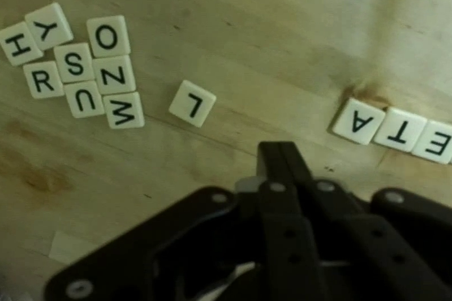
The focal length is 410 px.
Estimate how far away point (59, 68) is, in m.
0.209
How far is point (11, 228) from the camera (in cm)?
26.0
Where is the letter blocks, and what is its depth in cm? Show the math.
Pixel: (401, 130)
Edge pixels: (390, 148), (409, 112)
Size in pixels = sqrt((409 - 390)^2 + (148 - 112)^2) = 41 px
Actual size ≈ 1.9 cm
Distance from the camera = focal length * actual size / size in pixels = 410 * 1.9 / 41 = 19.0 cm
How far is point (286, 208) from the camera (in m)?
0.115
